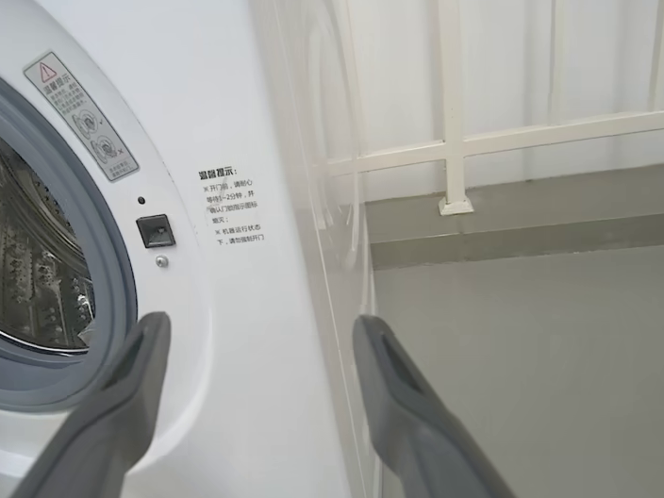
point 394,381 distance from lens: 0.09 m
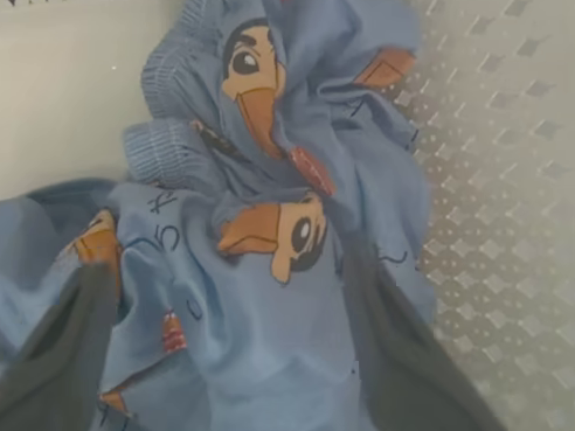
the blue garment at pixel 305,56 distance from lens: 0.15 m
